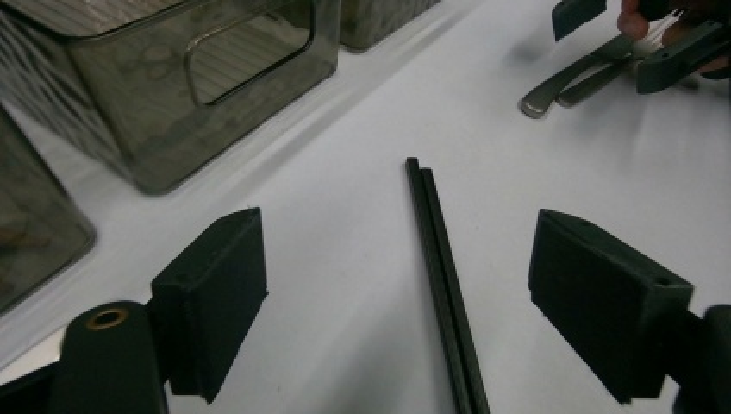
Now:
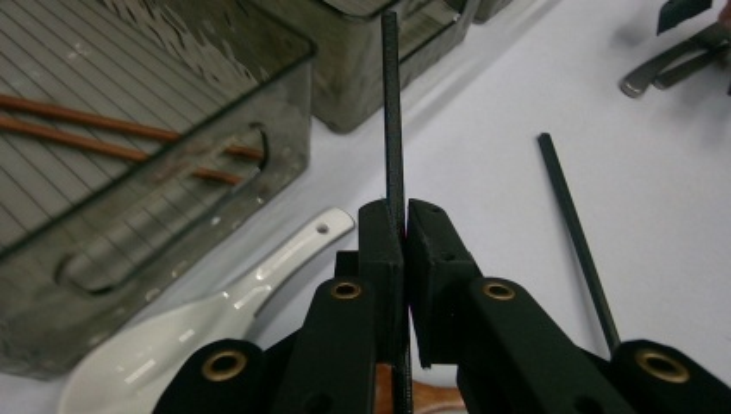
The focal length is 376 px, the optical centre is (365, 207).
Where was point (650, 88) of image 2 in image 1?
[554, 107]
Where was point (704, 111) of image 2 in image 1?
[614, 127]
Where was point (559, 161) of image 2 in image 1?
[444, 201]
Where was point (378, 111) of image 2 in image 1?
[215, 160]
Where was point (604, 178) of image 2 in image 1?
[501, 216]
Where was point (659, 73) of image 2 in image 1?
[562, 90]
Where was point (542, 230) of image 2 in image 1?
[416, 295]
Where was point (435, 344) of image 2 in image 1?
on the gripper
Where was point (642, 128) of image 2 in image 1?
[546, 152]
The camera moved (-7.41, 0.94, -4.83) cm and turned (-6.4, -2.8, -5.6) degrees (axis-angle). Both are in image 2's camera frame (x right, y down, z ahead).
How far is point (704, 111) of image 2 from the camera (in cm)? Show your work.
In image 1: (614, 127)
Lens distortion: small
Corrected for the turn = (614, 127) rotated by (6.4, 2.8, 5.6) degrees = (658, 106)
Shift in x = 658 - 704 = -46 px
Pixels from centre = 658 - 365 = 293 px
Depth = (focal length * move right - pixels from centre * move ahead) / shift = (376 * (-7.41) - 293 * (-4.83)) / (-46) = (-2786.16 - (-1415.19)) / (-46) = -1370.97 / (-46) = 29.8 cm
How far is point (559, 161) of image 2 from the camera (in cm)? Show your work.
In image 1: (444, 201)
Lens distortion: small
Corrected for the turn = (444, 201) rotated by (6.4, 2.8, 5.6) degrees = (466, 167)
Shift in x = 466 - 559 = -93 px
Pixels from centre = 466 - 365 = 101 px
Depth = (focal length * move right - pixels from centre * move ahead) / shift = (376 * (-7.41) - 101 * (-4.83)) / (-93) = (-2786.16 - (-487.83)) / (-93) = -2298.33 / (-93) = 24.7 cm
